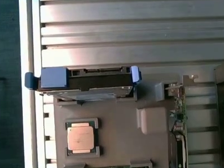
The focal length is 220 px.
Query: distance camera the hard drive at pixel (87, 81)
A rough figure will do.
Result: 23 cm
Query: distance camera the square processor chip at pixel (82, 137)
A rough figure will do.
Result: 36 cm
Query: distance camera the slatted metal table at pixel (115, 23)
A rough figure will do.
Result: 40 cm
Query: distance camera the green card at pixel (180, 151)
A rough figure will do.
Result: 29 cm
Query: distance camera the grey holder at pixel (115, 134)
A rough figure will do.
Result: 37 cm
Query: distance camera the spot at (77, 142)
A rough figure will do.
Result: 36 cm
